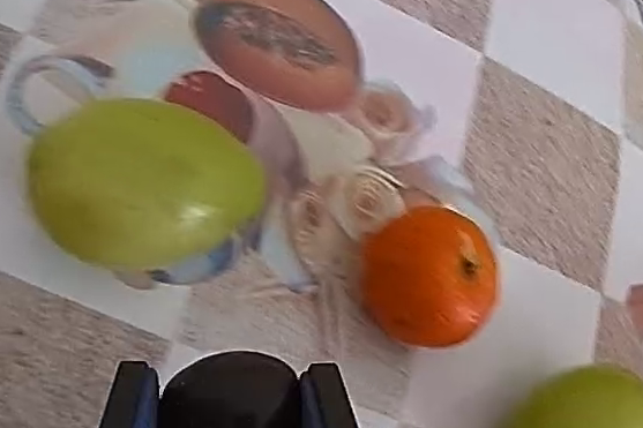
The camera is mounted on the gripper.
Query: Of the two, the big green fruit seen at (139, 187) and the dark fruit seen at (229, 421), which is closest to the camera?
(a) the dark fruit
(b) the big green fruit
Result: a
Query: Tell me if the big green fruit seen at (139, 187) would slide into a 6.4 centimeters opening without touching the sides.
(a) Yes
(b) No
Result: a
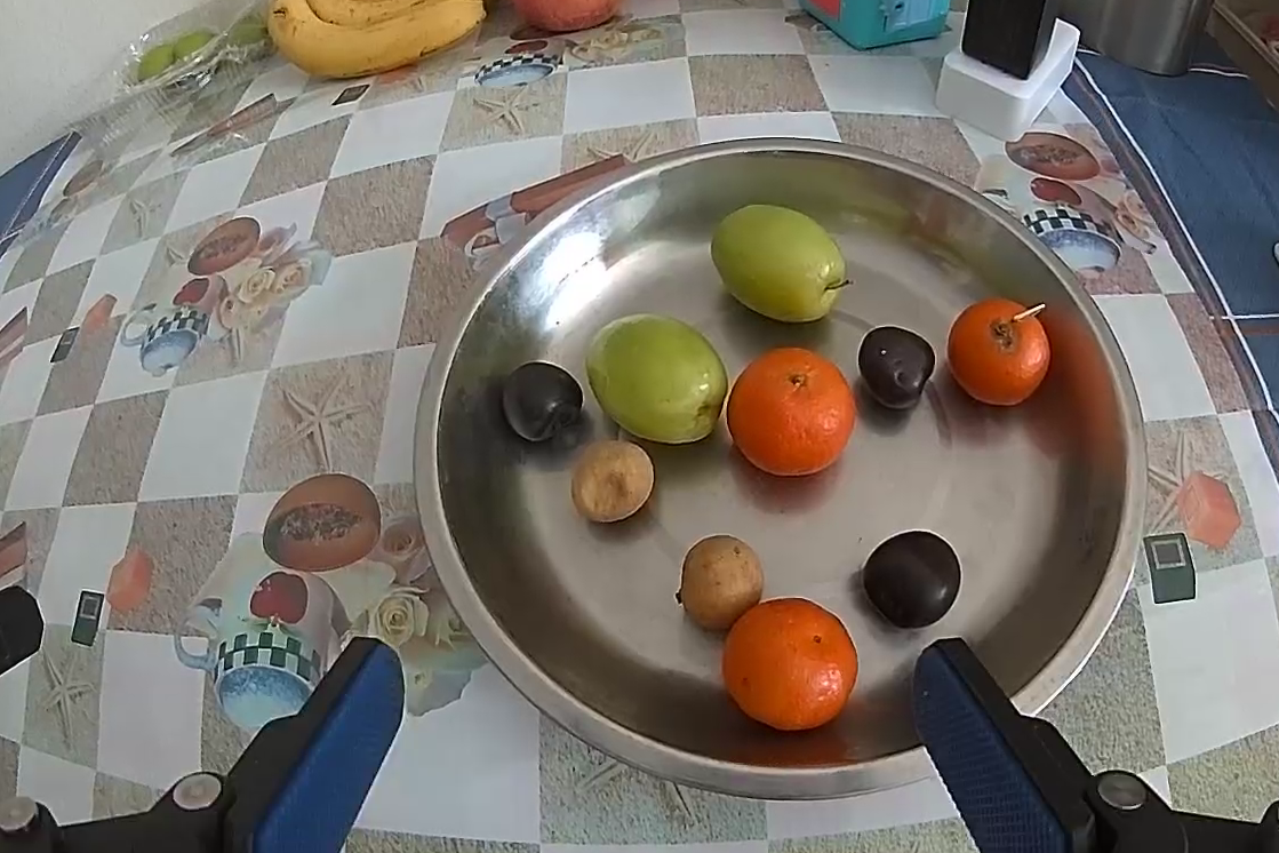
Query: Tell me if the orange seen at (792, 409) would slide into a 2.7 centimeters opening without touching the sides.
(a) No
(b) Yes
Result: a
